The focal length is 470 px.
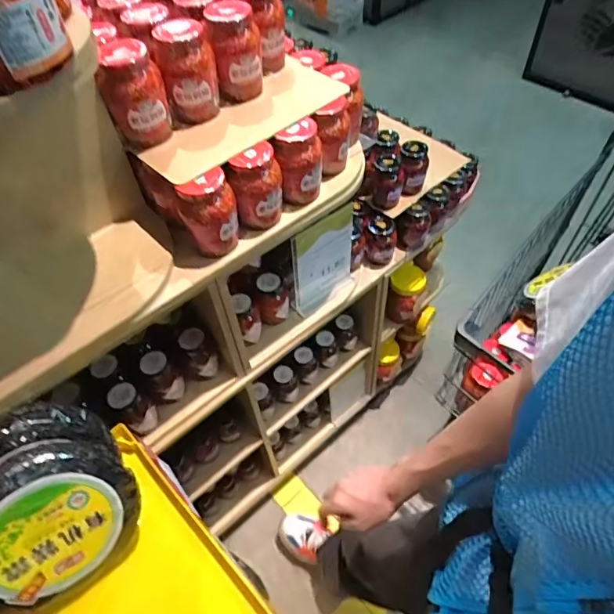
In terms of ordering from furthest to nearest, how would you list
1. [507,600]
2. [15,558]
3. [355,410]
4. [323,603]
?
[355,410] → [323,603] → [15,558] → [507,600]

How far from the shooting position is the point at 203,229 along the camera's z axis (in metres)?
0.660

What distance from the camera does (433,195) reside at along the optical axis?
42.75 inches

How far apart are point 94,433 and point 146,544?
0.560 feet

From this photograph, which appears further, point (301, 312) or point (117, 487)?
point (301, 312)

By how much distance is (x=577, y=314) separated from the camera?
0.381 meters

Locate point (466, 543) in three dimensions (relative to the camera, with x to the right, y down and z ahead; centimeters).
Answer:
(17.3, 25.7, 50.6)

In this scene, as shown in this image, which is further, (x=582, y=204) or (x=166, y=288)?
(x=582, y=204)

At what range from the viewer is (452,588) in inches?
19.68

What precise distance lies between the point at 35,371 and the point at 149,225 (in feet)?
0.944

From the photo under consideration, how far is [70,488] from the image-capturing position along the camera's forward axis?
551 mm

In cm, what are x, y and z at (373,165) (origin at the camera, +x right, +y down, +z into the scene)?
(14.7, -31.4, 103.9)

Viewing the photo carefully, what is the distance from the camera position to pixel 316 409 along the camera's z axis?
1.451 m

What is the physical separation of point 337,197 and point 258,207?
17.8 cm

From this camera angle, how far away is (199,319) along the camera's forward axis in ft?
2.922

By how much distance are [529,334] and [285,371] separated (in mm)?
591

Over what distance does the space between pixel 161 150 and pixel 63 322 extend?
0.317m

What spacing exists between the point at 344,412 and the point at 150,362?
84.3cm

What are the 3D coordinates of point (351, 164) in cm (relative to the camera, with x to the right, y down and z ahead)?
(7.8, -25.2, 82.5)

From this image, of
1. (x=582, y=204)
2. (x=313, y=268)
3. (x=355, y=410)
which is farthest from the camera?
(x=355, y=410)

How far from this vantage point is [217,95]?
27.98 inches

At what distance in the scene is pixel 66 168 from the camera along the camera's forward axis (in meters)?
0.631

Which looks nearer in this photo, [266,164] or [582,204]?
[266,164]
